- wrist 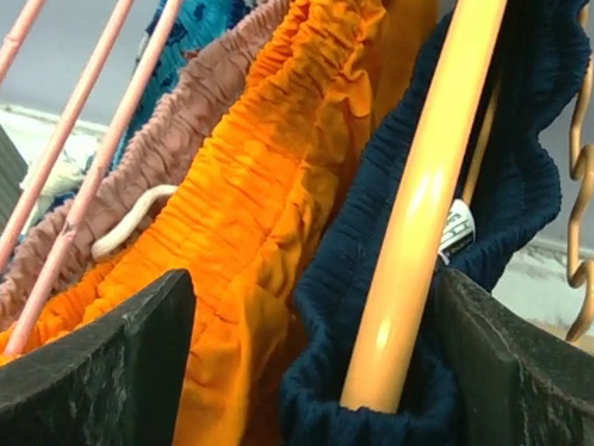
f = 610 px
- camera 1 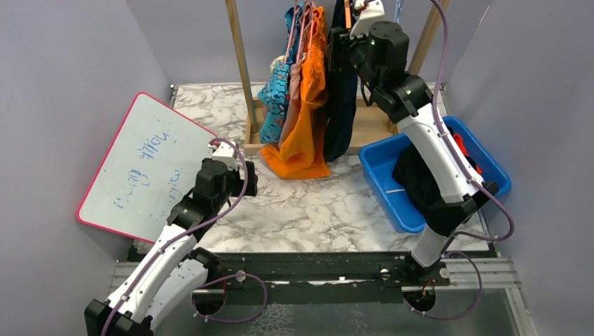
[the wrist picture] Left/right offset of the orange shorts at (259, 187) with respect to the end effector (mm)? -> 26 mm left
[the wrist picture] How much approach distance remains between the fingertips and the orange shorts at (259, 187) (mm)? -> about 82 mm
